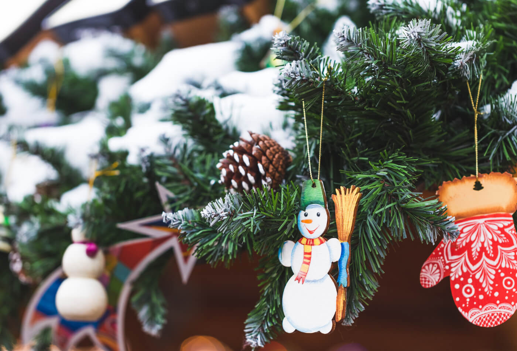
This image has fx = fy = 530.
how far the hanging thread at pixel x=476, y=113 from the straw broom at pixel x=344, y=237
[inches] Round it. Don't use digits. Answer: five inches
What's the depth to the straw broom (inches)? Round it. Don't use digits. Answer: thirteen inches
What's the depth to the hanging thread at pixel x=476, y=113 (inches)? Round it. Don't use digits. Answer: fourteen inches
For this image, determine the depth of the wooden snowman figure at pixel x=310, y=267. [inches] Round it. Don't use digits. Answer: thirteen inches
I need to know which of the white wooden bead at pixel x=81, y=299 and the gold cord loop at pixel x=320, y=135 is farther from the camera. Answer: the white wooden bead
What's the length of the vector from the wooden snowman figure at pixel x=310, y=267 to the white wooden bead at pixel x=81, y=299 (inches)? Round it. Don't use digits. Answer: nine inches
